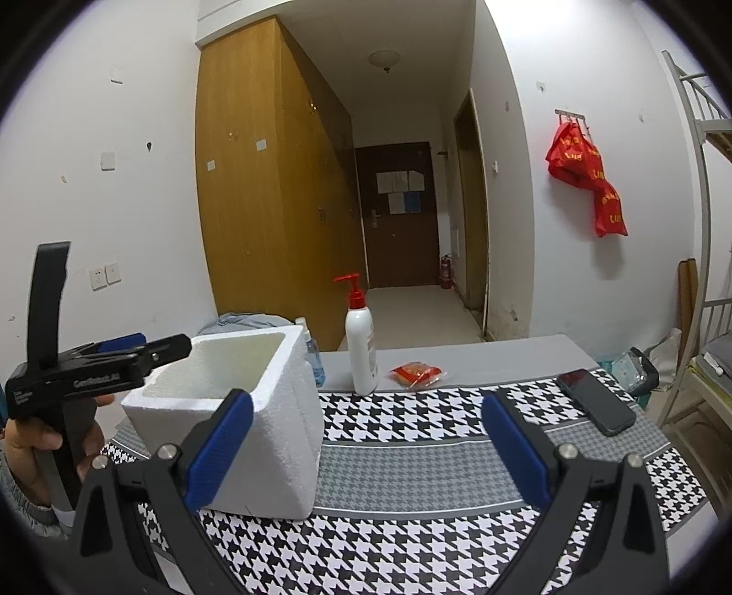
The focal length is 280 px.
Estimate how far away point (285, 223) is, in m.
1.433
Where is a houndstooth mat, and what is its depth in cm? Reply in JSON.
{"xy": [411, 462], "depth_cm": 31.3}
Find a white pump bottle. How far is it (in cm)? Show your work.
Position in the image: (362, 350)
Opposite edges: (346, 336), (374, 331)
Span in pixels = sqrt((374 - 346)^2 + (336 - 331)^2) = 28 px
Physical span: about 4.5 cm
Distance = focal length * physical span / span in pixels = 280 * 4.5 / 28 = 45.0 cm
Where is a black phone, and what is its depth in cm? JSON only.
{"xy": [596, 401], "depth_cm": 31.5}
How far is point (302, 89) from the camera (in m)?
1.548
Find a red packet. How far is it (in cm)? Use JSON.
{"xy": [417, 375], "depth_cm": 46.5}
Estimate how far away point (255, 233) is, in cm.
146.0
